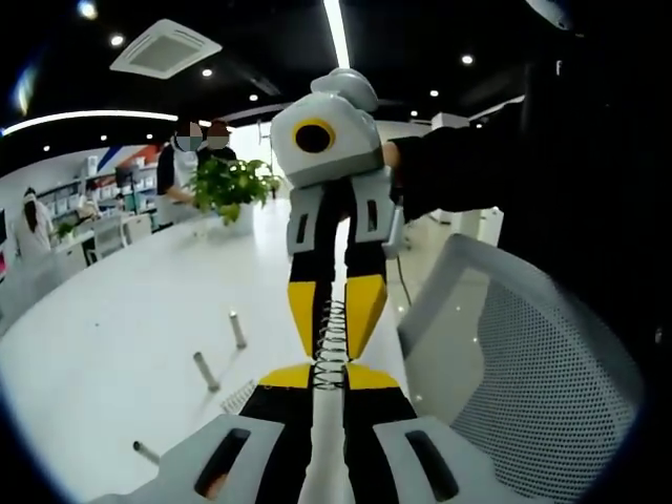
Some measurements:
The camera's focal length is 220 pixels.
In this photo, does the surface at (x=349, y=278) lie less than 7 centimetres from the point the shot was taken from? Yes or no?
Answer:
No.
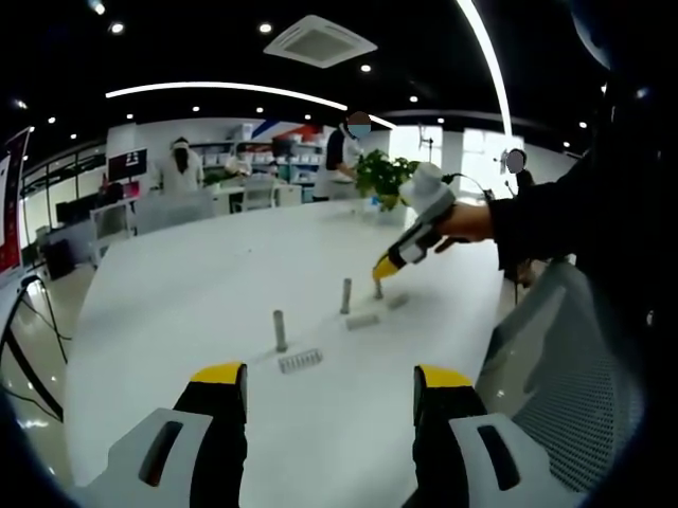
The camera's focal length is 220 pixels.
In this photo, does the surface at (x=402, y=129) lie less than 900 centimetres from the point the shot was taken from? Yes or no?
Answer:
Yes.
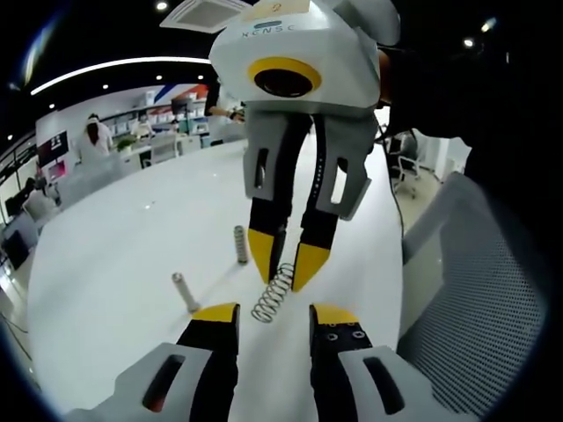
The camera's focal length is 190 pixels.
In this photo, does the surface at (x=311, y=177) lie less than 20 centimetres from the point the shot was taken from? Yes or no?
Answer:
No.
